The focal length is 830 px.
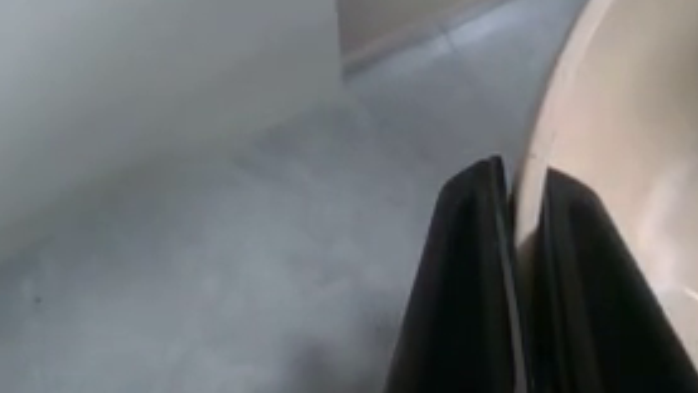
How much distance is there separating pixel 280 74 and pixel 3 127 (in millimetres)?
172

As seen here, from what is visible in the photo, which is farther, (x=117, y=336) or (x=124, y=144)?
(x=117, y=336)

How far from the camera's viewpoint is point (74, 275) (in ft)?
2.261

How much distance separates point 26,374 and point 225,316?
0.515ft

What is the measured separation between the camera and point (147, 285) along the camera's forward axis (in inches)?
27.12

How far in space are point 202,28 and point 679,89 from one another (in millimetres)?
322

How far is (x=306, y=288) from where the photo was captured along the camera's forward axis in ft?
2.261

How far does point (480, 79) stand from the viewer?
0.726 meters

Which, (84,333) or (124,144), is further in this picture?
(84,333)

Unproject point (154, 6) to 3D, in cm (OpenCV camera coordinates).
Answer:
(-8.7, -8.7, 39.5)

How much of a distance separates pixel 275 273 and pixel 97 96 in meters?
0.279

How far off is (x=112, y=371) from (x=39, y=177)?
9.15 inches

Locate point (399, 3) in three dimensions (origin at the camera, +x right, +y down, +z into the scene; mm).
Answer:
(39, -142, 615)

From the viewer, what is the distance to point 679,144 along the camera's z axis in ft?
0.517

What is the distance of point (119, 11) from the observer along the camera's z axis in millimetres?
386

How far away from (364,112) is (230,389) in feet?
0.843

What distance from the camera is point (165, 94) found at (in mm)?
484

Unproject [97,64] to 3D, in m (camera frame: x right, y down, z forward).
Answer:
(-0.119, -0.063, 0.416)

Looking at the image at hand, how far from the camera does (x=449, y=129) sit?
0.717 m

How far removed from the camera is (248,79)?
1.713 feet
